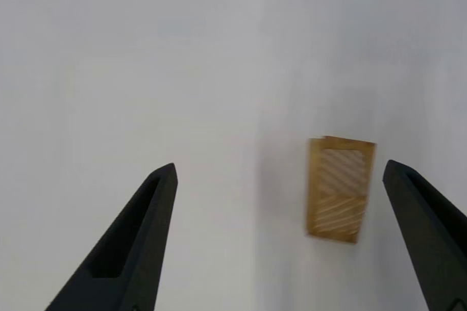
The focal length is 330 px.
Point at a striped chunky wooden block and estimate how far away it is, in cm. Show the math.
Location: (340, 156)
Endpoints: (328, 238), (343, 138)
Apparent span = sqrt((343 - 328)^2 + (238 - 138)^2) = 101 px
Real span: about 6.3 cm
Depth = focal length * real span / apparent span = 330 * 6.3 / 101 = 20.6 cm
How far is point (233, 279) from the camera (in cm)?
24.4
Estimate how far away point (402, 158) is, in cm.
22.5
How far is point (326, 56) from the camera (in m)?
0.223
